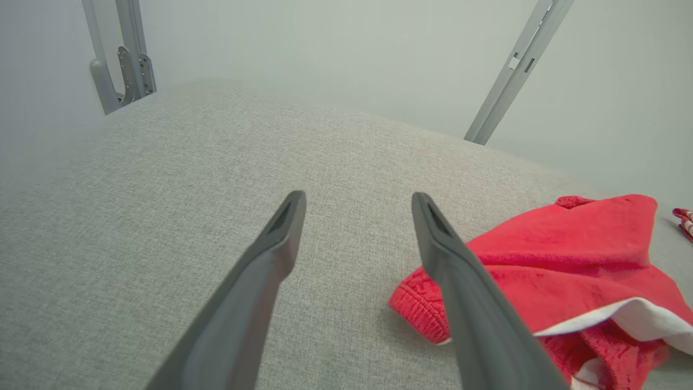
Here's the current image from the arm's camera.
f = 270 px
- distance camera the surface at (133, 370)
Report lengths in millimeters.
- 137 mm
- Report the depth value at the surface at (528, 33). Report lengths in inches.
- 24 in
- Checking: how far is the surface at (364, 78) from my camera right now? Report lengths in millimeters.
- 716 mm
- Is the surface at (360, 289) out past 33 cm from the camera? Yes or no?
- no
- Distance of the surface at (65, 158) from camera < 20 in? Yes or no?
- yes
